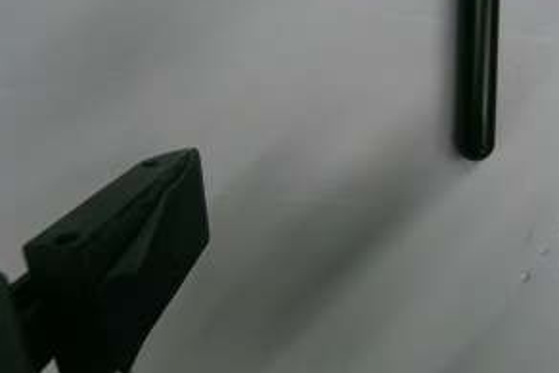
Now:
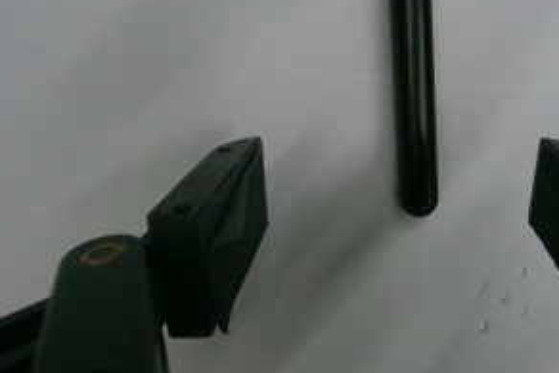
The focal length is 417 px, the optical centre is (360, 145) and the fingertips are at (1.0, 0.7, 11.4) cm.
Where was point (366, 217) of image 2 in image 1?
[418, 159]
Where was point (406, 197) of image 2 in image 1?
[462, 143]
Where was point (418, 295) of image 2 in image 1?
[465, 239]
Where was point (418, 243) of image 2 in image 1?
[470, 186]
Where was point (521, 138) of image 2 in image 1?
out of view
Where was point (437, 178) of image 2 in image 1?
[494, 128]
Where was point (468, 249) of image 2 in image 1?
[516, 198]
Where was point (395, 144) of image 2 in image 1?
[455, 92]
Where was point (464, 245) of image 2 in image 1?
[513, 194]
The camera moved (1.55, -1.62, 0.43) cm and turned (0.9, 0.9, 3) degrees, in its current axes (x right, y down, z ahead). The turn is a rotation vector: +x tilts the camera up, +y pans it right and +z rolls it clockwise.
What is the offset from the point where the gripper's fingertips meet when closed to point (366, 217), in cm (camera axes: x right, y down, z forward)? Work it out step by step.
Match in image 1: (418, 159)
Lens distortion: small
Corrected for the turn = (418, 159) rotated by (-0.9, -0.9, -3) degrees = (412, 163)
Disparity in y = 163 - 217 = -54 px
Pixels from centre = 163 - 145 = 18 px
Depth = (focal length * move down - pixels from centre * move ahead) / disparity = (417 * (-1.62) - 18 * 0.43) / (-54) = (-675.54 - 7.74) / (-54) = -683.28 / (-54) = 12.7 cm
Right of the camera = (x - centre x) * depth / focal length = (366 - 360) * 12.7 / 417 = 0.2 cm
Down from the camera = (y - centre y) * depth / focal length = (217 - 145) * 12.7 / 417 = 2.2 cm
From the fingertips = (right, down, depth) - fingertips = (0.2, 2.2, 12.7) - (1.0, 0.7, 11.4) = (-0.8, 1.5, 1.3) cm
Between the fingers? maybe
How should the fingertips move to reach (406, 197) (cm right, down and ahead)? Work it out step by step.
Match in image 1: (462, 143)
Lens distortion: small
Corrected for the turn = (462, 143) rotated by (-0.9, -0.9, -3) degrees = (455, 144)
Disparity in y = 144 - 197 = -53 px
Pixels from centre = 144 - 145 = -1 px
Depth = (focal length * move down - pixels from centre * move ahead) / disparity = (417 * (-1.62) - (-1) * 0.43) / (-53) = (-675.54 - (-0.43)) / (-53) = -675.11 / (-53) = 12.7 cm
Right of the camera = (x - centre x) * depth / focal length = (406 - 360) * 12.7 / 417 = 1.4 cm
Down from the camera = (y - centre y) * depth / focal length = (197 - 145) * 12.7 / 417 = 1.6 cm
From the fingertips = (right, down, depth) - fingertips = (1.4, 1.6, 12.7) - (1.0, 0.7, 11.4) = (0.4, 0.9, 1.3) cm
Between the fingers? maybe
